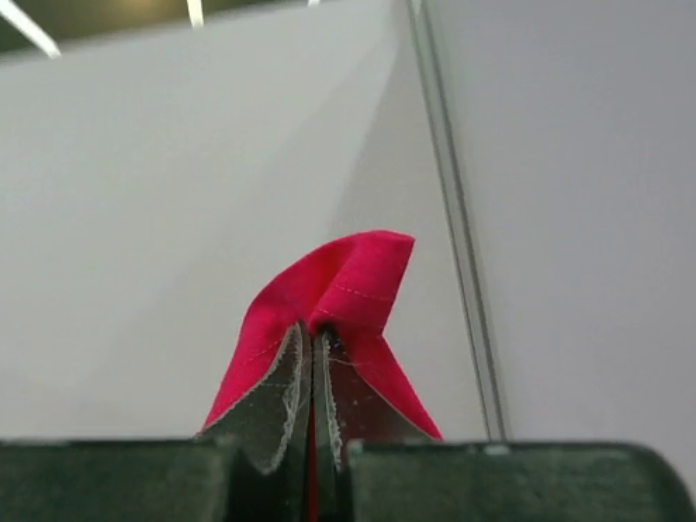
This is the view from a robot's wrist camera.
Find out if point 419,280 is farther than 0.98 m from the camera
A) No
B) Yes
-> A
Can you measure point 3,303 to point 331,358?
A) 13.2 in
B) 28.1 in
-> B
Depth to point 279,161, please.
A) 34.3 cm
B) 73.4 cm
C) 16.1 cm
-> B
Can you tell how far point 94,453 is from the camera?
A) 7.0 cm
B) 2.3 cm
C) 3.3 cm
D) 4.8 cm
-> C
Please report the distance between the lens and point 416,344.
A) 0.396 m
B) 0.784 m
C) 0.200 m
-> B
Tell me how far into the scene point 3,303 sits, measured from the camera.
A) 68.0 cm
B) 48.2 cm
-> A
